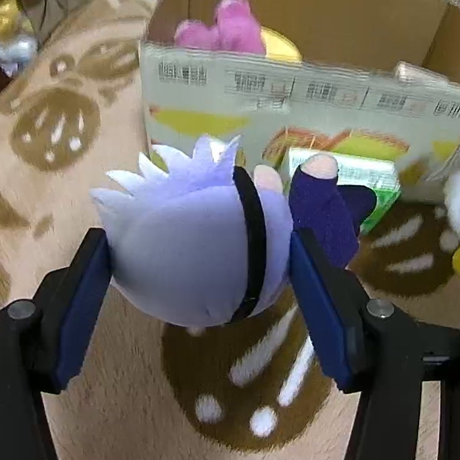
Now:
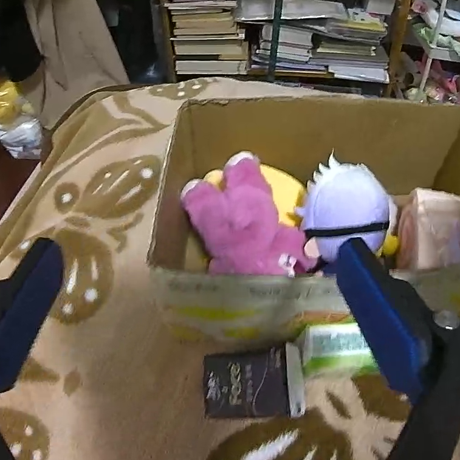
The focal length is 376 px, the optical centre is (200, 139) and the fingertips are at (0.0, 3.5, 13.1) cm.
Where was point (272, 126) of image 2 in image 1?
out of view
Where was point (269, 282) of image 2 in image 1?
[254, 65]
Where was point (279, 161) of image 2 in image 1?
[271, 22]
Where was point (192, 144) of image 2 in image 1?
out of view
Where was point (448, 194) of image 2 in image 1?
[431, 71]
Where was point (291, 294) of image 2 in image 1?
[276, 92]
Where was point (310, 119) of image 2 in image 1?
out of view
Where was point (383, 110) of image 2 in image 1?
out of view
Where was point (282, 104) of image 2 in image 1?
out of view
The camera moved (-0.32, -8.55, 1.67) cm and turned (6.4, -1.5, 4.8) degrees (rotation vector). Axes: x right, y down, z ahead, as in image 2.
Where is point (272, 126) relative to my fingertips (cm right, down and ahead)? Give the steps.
Same point in image 1: out of view, so can't triangulate
Depth ≈ 27.9 cm
Right of the camera = (x - centre x) * depth / focal length = (272 - 200) * 27.9 / 376 = 5.3 cm
Down from the camera = (y - centre y) * depth / focal length = (126 - 139) * 27.9 / 376 = -1.0 cm
From the fingertips = (right, down, depth) - fingertips = (5.3, -1.0, 27.9) - (0.0, 3.5, 13.1) = (5.3, -4.5, 14.8) cm
Would closing now pinch that exact spot? no
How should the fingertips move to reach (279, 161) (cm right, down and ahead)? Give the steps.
Same point in image 1: (271, 22)
Lens distortion: small
Corrected for the turn = (271, 22) rotated by (-6.4, 1.5, -4.8) degrees = (271, 60)
Shift in y = 60 - 161 = -101 px
Pixels from centre = 60 - 139 = -79 px
Depth = (focal length * move down - pixels from centre * move ahead) / shift = (376 * (-8.55) - (-79) * 1.67) / (-101) = (-3214.8 - (-131.93)) / (-101) = -3082.87 / (-101) = 30.5 cm
Right of the camera = (x - centre x) * depth / focal length = (279 - 200) * 30.5 / 376 = 6.4 cm
Down from the camera = (y - centre y) * depth / focal length = (161 - 139) * 30.5 / 376 = 1.8 cm
From the fingertips = (right, down, depth) - fingertips = (6.4, 1.8, 30.5) - (0.0, 3.5, 13.1) = (6.4, -1.7, 17.4) cm
Would closing now pinch that exact spot? no
